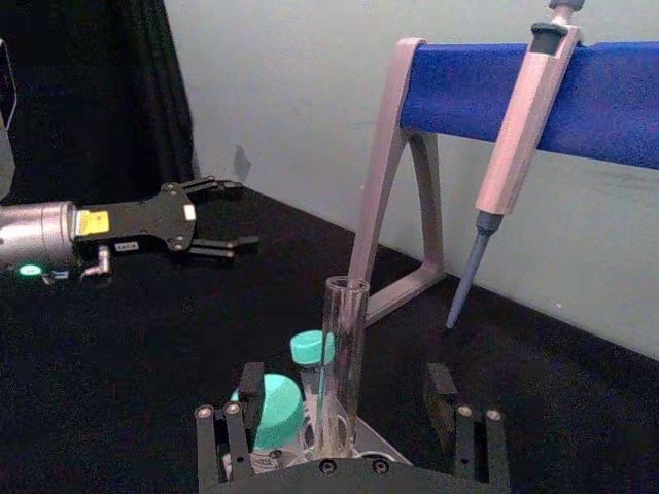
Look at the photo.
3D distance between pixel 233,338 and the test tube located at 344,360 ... 29.7 centimetres.
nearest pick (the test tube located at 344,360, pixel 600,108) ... The test tube located at 344,360.
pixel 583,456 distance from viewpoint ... 29.0 centimetres.
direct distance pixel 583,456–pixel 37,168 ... 98.0 centimetres.
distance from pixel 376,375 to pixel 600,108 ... 26.7 centimetres.
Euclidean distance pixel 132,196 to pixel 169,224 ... 68.2 centimetres.
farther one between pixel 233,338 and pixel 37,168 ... Pixel 37,168.
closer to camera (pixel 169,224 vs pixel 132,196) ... Pixel 169,224.
